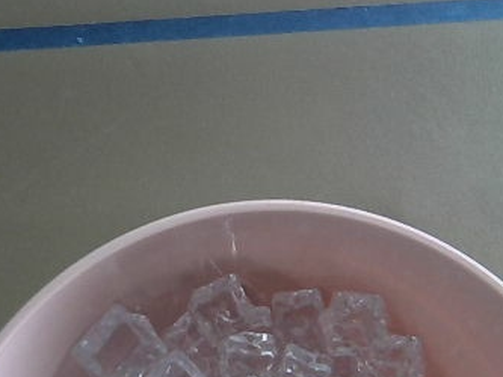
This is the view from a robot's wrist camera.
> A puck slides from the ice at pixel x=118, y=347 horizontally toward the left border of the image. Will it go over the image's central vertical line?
no
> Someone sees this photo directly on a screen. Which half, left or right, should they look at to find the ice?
left
